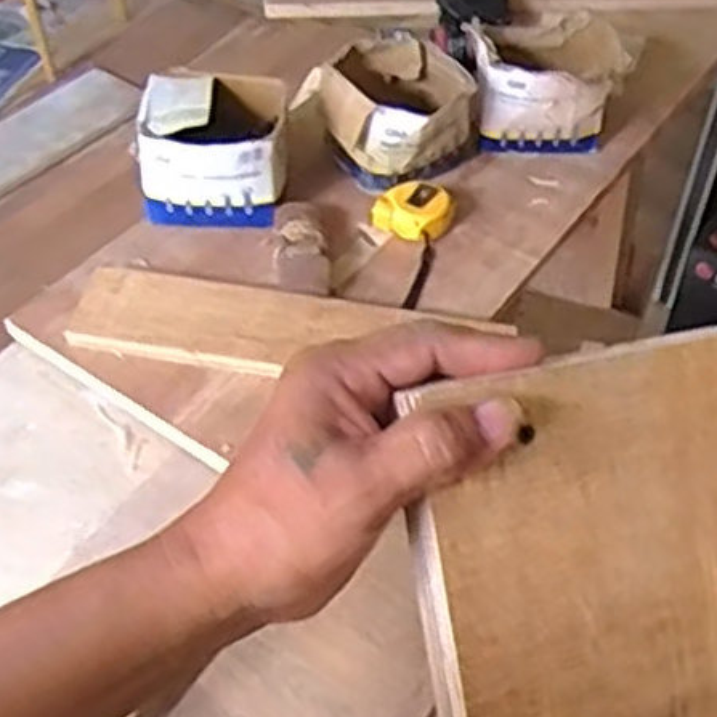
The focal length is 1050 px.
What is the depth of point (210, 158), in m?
0.925
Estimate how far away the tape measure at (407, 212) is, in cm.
99.6
